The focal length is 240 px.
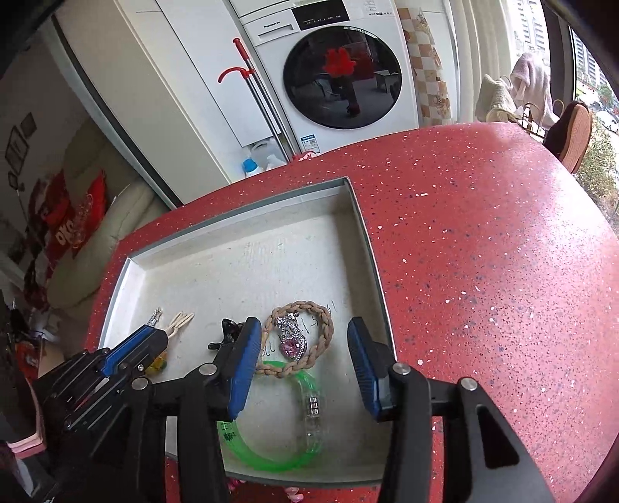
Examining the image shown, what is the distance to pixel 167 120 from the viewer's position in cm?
61.6

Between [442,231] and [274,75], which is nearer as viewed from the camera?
[442,231]

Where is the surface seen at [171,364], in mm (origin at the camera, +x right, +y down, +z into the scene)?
(-120, 92, 179)

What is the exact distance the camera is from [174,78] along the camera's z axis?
0.544m

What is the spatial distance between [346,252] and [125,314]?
272mm

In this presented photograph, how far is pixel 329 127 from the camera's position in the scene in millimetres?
944

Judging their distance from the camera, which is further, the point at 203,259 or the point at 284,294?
the point at 203,259

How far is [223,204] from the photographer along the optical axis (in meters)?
0.303

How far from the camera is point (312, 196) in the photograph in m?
0.202

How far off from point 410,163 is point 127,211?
94.7 cm

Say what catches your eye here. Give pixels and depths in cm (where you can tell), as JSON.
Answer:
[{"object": "red counter", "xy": [483, 271], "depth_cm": 13.9}, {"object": "grey tray", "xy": [247, 228], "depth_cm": 22.9}, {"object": "pink crystal brooch", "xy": [292, 342], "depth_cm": 14.9}, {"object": "braided tan bracelet", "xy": [320, 332]}, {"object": "green bangle", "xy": [270, 444]}]

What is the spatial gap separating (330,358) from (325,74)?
1.014 metres

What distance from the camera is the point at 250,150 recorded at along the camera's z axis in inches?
42.47

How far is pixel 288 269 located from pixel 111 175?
1369 millimetres

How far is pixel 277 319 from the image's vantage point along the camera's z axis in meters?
0.158

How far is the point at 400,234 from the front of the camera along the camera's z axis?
0.596 ft

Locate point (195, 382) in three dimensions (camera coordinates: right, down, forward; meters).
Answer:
(-0.036, 0.040, 0.068)

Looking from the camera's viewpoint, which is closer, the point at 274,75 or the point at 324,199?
the point at 324,199
